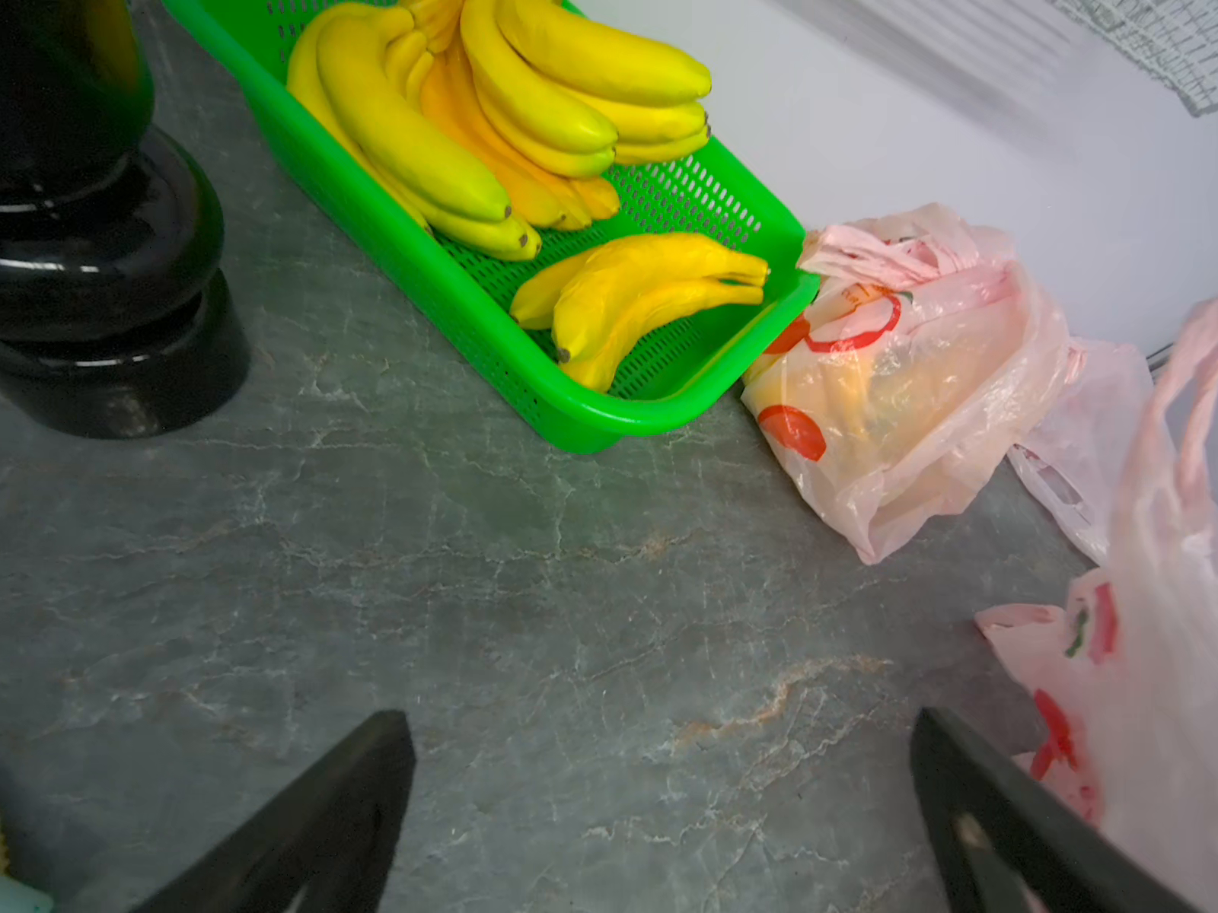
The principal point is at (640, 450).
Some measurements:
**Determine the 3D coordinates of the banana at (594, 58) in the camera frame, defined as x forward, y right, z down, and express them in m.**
(0.323, -0.034, -0.231)

